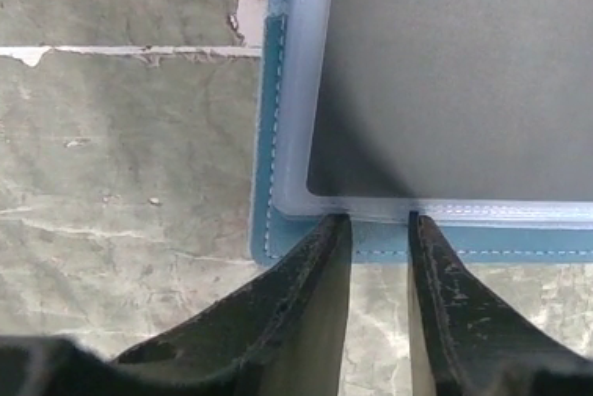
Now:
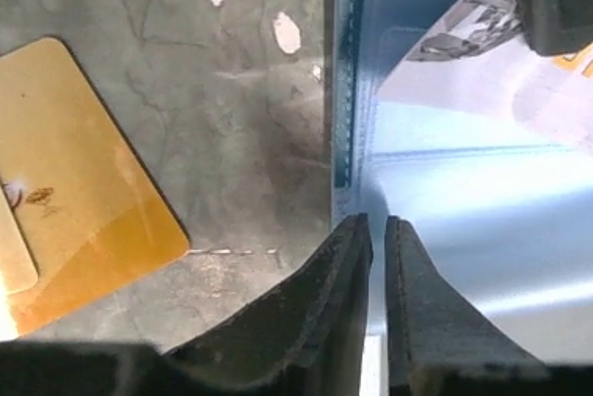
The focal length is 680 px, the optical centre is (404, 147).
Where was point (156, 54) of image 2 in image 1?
out of view
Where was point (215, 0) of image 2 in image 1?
out of view
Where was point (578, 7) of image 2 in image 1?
out of view
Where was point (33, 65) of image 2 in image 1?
out of view
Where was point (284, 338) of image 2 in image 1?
on the gripper
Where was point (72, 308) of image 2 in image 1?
out of view
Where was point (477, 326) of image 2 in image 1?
on the gripper
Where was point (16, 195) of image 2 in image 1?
out of view
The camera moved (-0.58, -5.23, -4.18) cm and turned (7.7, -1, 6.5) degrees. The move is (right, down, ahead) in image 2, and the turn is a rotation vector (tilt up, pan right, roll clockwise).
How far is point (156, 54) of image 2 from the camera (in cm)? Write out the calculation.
Match in image 1: out of view, so can't triangulate
Depth by eye ~ 13.4 cm
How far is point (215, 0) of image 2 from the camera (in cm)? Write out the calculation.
Match in image 1: out of view, so can't triangulate
Depth by eye ~ 13.4 cm
